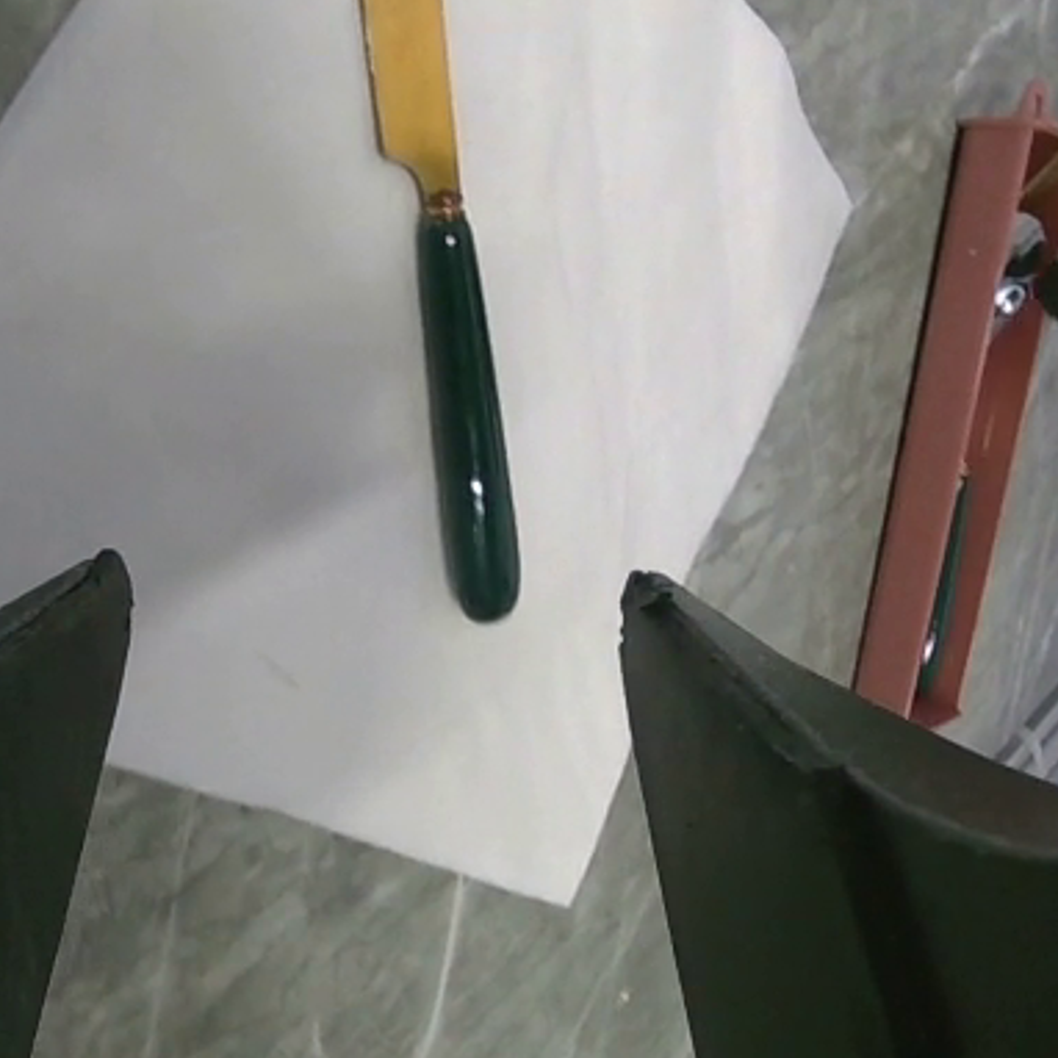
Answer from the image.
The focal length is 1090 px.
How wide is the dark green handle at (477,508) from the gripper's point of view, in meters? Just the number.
0.014
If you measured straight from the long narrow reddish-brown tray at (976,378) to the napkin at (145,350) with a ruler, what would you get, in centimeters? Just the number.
27.6
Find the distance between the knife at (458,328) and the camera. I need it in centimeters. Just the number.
20.1
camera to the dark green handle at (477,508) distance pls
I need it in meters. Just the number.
0.212
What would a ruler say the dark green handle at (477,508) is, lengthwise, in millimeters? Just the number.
84
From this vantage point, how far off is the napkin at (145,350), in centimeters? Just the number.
16.9
